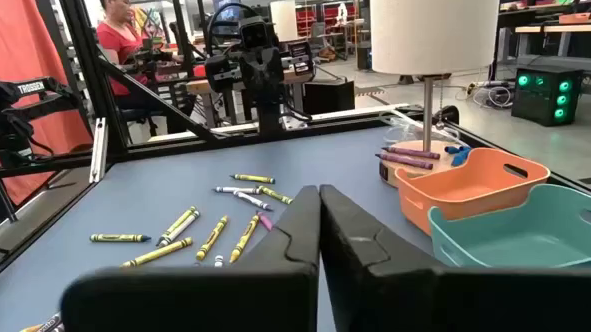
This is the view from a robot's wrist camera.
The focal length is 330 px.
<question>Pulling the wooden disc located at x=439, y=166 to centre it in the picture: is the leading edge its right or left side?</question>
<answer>left</answer>
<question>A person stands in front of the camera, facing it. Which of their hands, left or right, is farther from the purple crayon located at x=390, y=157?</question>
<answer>right</answer>
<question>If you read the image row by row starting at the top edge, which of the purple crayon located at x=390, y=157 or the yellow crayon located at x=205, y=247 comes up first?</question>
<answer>the purple crayon</answer>
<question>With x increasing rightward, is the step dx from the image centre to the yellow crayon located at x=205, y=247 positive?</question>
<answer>no</answer>
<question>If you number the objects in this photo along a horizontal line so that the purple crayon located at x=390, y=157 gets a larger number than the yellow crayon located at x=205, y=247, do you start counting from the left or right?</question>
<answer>left</answer>
